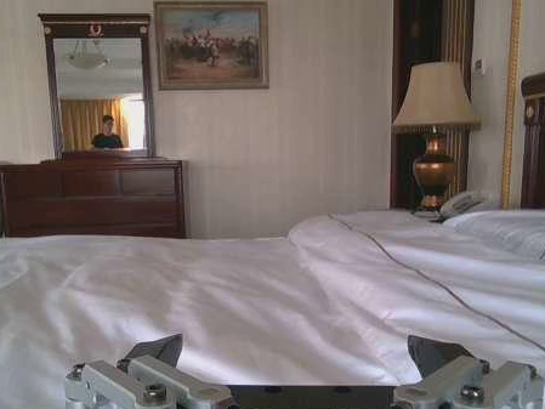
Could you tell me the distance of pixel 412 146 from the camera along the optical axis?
138.33 inches

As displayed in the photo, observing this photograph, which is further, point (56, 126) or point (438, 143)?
point (56, 126)

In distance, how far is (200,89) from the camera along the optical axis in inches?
137.93

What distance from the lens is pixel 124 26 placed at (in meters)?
3.36

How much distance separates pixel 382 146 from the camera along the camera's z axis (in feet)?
12.05

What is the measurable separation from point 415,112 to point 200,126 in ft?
5.65

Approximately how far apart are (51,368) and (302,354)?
0.34 metres

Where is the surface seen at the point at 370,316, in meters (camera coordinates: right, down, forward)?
(0.159, 0.181, 0.758)

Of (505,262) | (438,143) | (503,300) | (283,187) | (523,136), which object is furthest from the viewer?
(283,187)

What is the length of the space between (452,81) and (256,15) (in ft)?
5.69

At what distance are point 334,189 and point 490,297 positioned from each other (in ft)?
9.80

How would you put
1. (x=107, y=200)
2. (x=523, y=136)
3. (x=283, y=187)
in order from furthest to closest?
(x=283, y=187), (x=107, y=200), (x=523, y=136)

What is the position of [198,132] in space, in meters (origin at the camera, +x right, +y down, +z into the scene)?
(-0.542, -0.521, 3.537)

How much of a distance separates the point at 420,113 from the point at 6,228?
257.2 centimetres

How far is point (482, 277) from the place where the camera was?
0.81 meters

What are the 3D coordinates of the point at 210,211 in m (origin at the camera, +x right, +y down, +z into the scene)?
(-0.465, 0.059, 3.597)

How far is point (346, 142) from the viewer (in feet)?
11.96

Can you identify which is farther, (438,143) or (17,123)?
(17,123)

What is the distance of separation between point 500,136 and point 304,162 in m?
1.64

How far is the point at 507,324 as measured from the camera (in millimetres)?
614

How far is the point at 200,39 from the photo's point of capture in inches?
136.43

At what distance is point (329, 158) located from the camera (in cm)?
364.7
